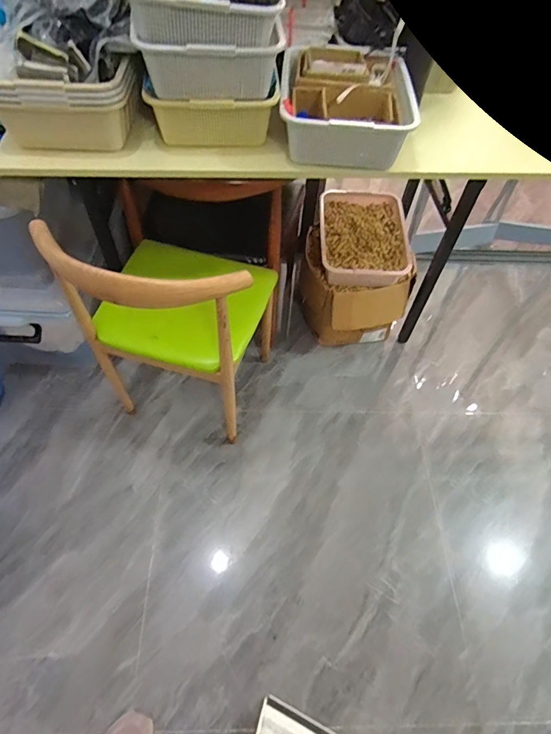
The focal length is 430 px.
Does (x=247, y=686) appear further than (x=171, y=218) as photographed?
No

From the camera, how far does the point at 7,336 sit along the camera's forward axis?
4.140 ft

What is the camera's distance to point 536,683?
1.049 metres

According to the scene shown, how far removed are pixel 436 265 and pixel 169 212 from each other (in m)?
0.822

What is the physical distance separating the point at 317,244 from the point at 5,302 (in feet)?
3.216

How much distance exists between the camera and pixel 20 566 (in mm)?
1129

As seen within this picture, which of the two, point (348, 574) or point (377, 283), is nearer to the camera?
point (348, 574)

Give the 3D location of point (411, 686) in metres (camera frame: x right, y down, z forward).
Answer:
(0.328, 0.767, 1.029)

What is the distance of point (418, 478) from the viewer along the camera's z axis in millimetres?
1327

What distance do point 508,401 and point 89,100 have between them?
1.482 meters

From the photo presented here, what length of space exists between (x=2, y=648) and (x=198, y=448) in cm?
66.4

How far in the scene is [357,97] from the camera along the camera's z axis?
89.0 centimetres

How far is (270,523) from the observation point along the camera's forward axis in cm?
122.0

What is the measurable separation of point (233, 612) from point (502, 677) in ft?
2.225

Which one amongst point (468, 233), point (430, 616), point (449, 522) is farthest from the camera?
point (468, 233)

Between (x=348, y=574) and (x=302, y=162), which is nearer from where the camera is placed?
(x=302, y=162)

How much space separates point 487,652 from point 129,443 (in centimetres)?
112.6

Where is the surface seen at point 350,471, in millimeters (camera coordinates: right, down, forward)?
(230, 322, 1321)

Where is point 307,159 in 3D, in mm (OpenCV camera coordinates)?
(66, -425, 875)

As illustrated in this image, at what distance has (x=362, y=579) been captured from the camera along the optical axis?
1145 mm

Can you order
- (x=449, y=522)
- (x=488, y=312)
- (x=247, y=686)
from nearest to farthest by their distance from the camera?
(x=247, y=686) < (x=449, y=522) < (x=488, y=312)

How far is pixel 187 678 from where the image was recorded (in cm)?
101.9

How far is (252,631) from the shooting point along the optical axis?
107.7 cm
